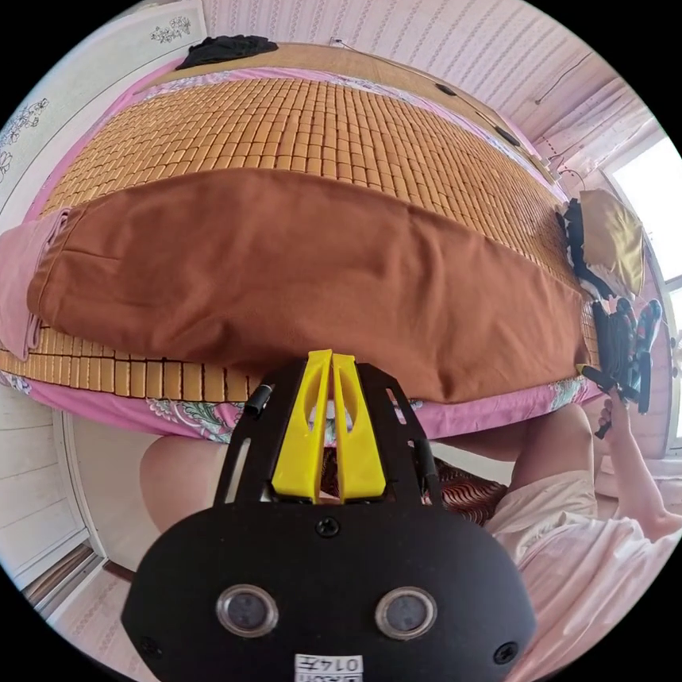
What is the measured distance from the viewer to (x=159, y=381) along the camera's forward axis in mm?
208

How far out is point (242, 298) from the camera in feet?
0.761

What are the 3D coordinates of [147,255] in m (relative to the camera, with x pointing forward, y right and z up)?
(0.207, -0.244, 0.112)

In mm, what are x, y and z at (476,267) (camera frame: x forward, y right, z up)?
(343, 240, 132)

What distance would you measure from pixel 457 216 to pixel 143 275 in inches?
21.49

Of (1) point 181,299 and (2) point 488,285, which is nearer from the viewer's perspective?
(1) point 181,299

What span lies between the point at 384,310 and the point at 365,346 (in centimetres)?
5.3

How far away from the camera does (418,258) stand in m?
0.301

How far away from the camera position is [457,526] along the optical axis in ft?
0.138

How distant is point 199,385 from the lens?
217 mm

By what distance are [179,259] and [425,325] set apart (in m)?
0.324

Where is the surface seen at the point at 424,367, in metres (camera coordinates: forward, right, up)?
(0.279, 0.109, -0.034)

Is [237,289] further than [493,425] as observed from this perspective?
No

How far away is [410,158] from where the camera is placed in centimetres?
39.5

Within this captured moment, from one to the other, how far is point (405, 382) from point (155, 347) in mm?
304

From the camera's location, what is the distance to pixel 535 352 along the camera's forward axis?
0.355 m

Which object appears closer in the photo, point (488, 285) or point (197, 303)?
point (197, 303)

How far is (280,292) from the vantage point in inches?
9.59

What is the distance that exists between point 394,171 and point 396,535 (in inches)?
20.27

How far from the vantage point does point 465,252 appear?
13.44 inches

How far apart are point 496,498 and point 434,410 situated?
301 millimetres
